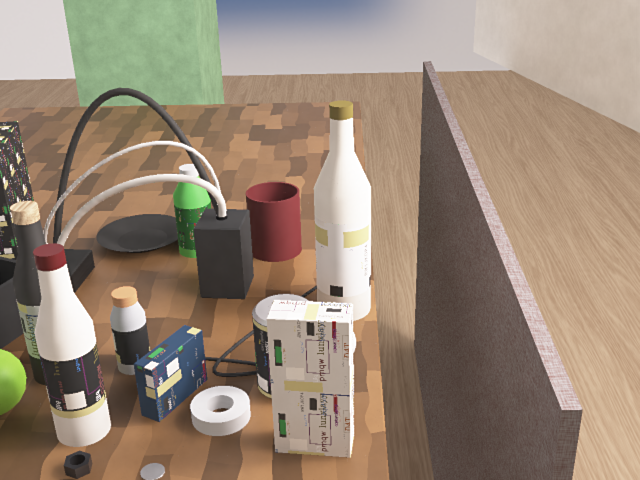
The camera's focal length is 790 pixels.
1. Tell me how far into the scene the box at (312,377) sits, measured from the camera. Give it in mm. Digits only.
808
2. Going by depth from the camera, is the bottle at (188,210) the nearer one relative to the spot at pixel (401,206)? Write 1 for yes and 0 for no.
1
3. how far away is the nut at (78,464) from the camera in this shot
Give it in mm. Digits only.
850
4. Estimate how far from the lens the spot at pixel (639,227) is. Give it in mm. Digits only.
3120
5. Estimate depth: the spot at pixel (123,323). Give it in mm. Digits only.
963
